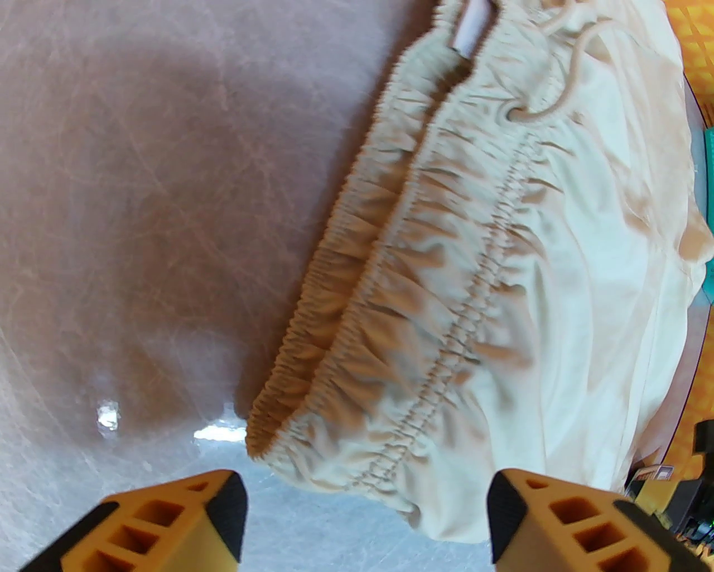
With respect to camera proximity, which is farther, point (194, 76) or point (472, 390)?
point (472, 390)

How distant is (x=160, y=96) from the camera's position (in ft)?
0.274

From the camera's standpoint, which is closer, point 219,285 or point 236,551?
point 236,551

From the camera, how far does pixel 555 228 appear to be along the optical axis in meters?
0.131

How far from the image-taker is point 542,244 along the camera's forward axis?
12.8 cm

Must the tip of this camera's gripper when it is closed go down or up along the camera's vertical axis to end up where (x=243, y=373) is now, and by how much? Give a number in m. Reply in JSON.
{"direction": "up", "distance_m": 0.022}

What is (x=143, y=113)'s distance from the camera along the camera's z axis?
0.271 ft

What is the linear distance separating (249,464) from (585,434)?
8.35 inches

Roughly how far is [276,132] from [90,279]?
0.230ft

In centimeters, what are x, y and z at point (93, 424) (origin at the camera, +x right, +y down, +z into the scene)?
(-8.5, 4.1, 9.2)

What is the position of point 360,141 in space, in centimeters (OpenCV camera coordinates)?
(0.1, -5.0, 11.3)

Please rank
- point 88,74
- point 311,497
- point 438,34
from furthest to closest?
point 311,497 > point 438,34 > point 88,74

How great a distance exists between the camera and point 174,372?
0.102 m

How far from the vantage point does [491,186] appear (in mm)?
115

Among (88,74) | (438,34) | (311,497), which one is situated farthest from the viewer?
(311,497)

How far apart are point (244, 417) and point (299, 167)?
0.081 m

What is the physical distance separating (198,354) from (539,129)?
0.475 feet

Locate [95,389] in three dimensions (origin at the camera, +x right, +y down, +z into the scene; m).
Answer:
(-0.081, 0.028, 0.091)

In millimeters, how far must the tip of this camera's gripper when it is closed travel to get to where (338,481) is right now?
26

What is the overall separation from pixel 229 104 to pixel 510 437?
0.488ft

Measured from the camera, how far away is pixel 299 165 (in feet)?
0.351

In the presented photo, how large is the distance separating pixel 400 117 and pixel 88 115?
9.8 cm

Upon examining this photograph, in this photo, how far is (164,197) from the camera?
9.1cm

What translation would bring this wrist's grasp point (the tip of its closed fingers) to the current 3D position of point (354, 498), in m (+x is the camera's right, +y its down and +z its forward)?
(0.004, 0.039, 0.050)

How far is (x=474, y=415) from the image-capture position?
11.8cm

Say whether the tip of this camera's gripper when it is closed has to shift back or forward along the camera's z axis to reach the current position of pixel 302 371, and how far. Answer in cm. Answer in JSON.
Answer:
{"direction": "forward", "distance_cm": 2.2}

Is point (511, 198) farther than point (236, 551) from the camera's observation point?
Yes
